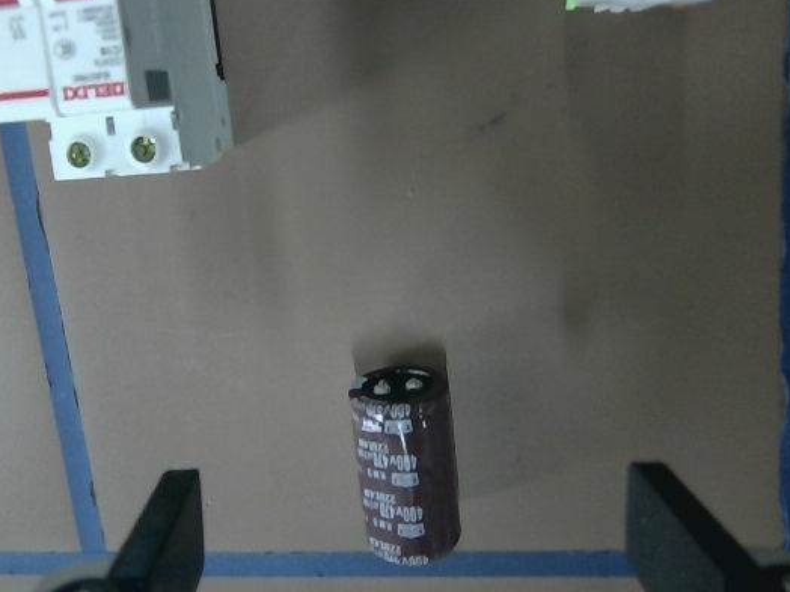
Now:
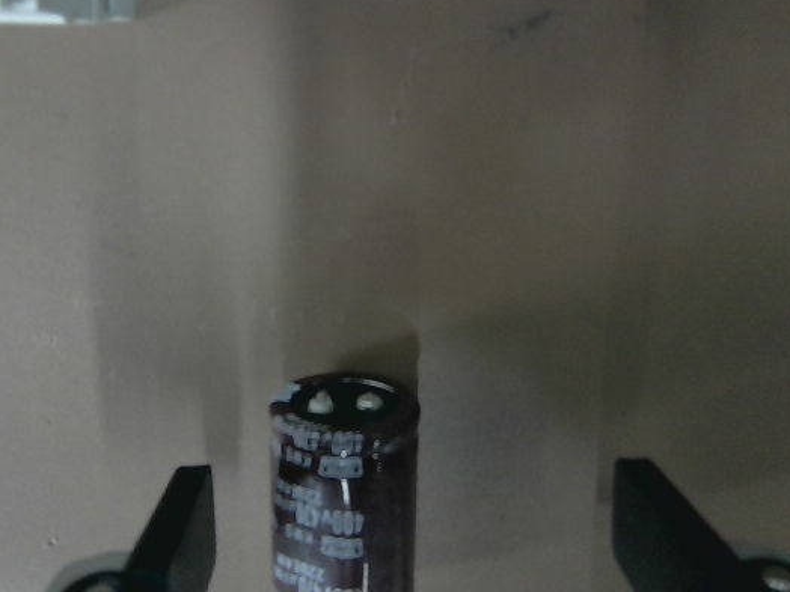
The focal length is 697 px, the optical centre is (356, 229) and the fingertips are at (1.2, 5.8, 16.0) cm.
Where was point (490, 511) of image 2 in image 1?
[509, 454]
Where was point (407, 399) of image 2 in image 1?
[439, 380]
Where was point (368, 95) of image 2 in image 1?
[391, 179]
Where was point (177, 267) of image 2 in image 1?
[276, 306]
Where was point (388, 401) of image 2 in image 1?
[425, 382]
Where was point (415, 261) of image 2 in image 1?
[434, 287]
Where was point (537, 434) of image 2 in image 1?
[533, 398]
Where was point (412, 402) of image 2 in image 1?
[442, 381]
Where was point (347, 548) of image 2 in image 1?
[408, 479]
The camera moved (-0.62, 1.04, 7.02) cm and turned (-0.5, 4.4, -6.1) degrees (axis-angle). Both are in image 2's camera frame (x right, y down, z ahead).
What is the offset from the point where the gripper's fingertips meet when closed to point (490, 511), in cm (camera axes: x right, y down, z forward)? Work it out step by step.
In image 1: (509, 454)
Lens distortion: small
Without the rotation = (509, 454) rotated by (0.5, -4.4, 6.1) degrees = (430, 456)
Parallax in x = 430 - 490 = -60 px
Pixels from centre = 430 - 356 = 74 px
Depth = (focal length * move right - pixels from centre * move ahead) / parallax = (697 * (-0.62) - 74 * 7.02) / (-60) = (-432.14 - 519.48) / (-60) = -951.62 / (-60) = 15.9 cm
Right of the camera = (x - centre x) * depth / focal length = (490 - 356) * 15.9 / 697 = 3.1 cm
Down from the camera = (y - centre y) * depth / focal length = (511 - 229) * 15.9 / 697 = 6.4 cm
Offset = (right, down, depth) - fingertips = (3.1, 6.4, 15.9) - (1.2, 5.8, 16.0) = (1.9, 0.6, -0.1) cm
If I closed now, would that point be between the fingertips? yes
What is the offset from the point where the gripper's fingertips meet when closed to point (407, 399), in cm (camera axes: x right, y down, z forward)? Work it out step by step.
In image 1: (439, 380)
Lens distortion: small
Without the rotation = (439, 380) rotated by (0.5, -4.4, 6.1) degrees = (369, 378)
Parallax in x = 369 - 407 = -38 px
Pixels from centre = 369 - 356 = 13 px
Depth = (focal length * move right - pixels from centre * move ahead) / parallax = (697 * (-0.62) - 13 * 7.02) / (-38) = (-432.14 - 91.26) / (-38) = -523.4 / (-38) = 13.8 cm
Right of the camera = (x - centre x) * depth / focal length = (407 - 356) * 13.8 / 697 = 1.0 cm
Down from the camera = (y - centre y) * depth / focal length = (399 - 229) * 13.8 / 697 = 3.4 cm
Offset = (right, down, depth) - fingertips = (1.0, 3.4, 13.8) - (1.2, 5.8, 16.0) = (-0.2, -2.4, -2.2) cm
If I closed now, would that point be between the fingertips? no
